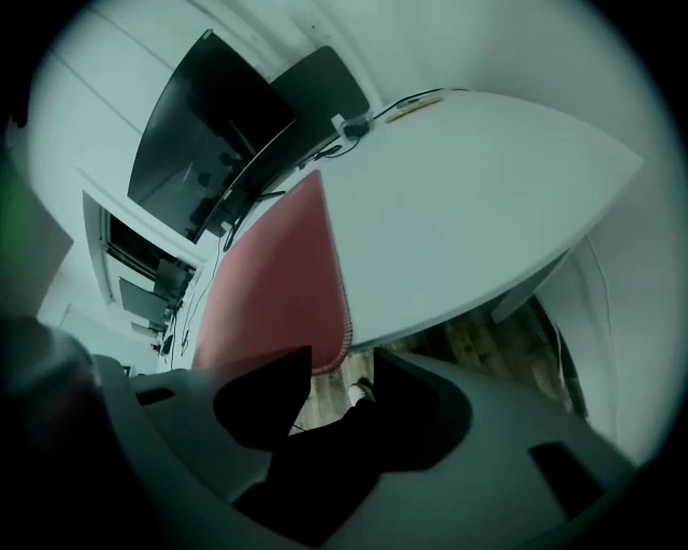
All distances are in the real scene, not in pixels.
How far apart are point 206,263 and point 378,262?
1.01m

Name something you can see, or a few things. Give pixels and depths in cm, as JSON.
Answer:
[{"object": "mat", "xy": [280, 279], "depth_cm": 20.1}]

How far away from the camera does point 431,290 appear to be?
0.328 feet

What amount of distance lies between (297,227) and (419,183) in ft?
0.59

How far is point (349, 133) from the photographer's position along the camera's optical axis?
29.7 cm

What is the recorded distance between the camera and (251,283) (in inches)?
9.87

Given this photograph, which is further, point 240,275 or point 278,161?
point 278,161

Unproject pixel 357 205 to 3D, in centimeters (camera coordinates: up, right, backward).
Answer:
(7.8, 1.8, -18.8)

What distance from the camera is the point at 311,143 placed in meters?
0.45

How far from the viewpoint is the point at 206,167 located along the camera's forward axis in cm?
34.2

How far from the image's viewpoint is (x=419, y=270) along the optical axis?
0.11 metres

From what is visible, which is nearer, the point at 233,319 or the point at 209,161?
the point at 233,319

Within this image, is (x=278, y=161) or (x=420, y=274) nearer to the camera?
(x=420, y=274)

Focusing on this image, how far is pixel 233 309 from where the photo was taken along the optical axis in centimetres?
24.7

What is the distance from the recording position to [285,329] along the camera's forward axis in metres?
0.15

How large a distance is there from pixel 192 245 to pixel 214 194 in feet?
1.91

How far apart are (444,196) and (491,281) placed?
0.09 m

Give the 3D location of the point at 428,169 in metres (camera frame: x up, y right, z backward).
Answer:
(0.114, 0.097, -0.153)
